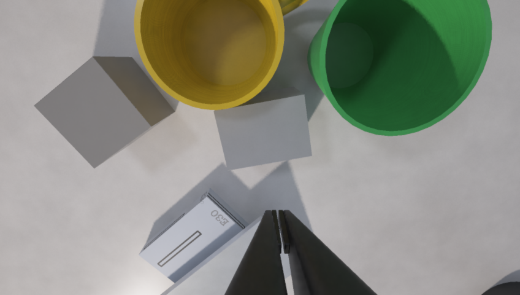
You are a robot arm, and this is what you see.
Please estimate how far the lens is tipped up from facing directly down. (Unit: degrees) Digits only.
18
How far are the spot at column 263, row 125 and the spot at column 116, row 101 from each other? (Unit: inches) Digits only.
4.4
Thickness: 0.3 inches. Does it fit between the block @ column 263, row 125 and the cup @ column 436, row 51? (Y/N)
Y
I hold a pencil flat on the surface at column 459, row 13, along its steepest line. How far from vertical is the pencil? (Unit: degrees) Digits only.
7
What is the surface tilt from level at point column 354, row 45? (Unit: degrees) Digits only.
0
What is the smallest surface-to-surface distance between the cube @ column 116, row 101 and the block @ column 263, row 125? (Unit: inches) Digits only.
2.0
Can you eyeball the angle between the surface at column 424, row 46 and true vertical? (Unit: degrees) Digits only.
7
